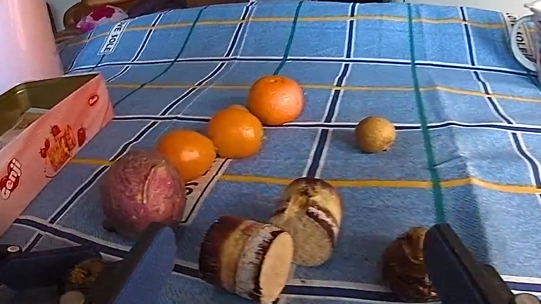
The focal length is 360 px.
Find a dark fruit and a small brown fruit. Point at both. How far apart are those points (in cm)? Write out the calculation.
Dark fruit: pixel (409, 264), depth: about 13.4 cm
Small brown fruit: pixel (375, 135), depth: about 23.9 cm
Offset in the image plane: about 5.2 cm
Depth offset = 23.9 - 13.4 = 10.5 cm
Distance = sqrt(offset in the image plane^2 + depth offset^2) = sqrt(5.2^2 + 10.5^2) = 11.7 cm
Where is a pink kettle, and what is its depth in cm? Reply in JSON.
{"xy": [15, 26], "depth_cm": 38.6}
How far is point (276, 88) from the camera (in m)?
0.28
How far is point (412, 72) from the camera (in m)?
0.38
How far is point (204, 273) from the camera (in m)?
0.14
